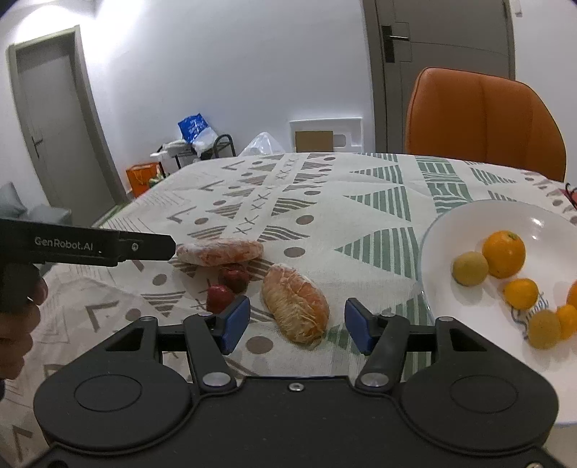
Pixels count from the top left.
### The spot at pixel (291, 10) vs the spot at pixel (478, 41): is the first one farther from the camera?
yep

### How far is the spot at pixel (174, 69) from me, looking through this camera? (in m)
That's 1.585 m.

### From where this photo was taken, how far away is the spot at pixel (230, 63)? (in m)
About 1.476 m from the camera.

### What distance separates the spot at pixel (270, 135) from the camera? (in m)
Somewhere near 1.615 m.

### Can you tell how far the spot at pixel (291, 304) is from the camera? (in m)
Depth: 0.178 m.

